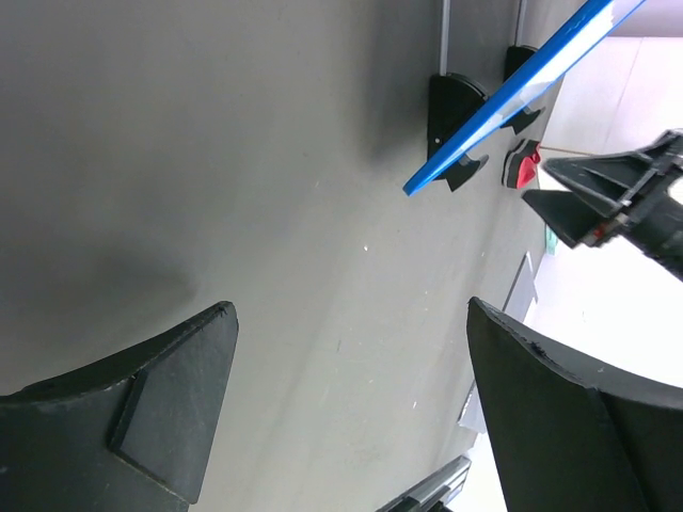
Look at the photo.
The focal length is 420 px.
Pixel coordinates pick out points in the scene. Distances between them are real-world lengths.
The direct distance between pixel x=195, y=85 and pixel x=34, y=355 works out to 9 centimetres.
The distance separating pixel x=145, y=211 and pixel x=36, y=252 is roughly 3 centimetres.
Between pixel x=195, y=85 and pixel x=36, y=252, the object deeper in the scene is pixel x=195, y=85.
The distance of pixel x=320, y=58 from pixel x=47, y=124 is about 11 centimetres.
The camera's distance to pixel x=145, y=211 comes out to 13 centimetres.
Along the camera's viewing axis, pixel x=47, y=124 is 10 centimetres out.
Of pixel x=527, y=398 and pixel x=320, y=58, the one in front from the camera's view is pixel x=527, y=398.
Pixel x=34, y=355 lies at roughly 11 centimetres from the camera.
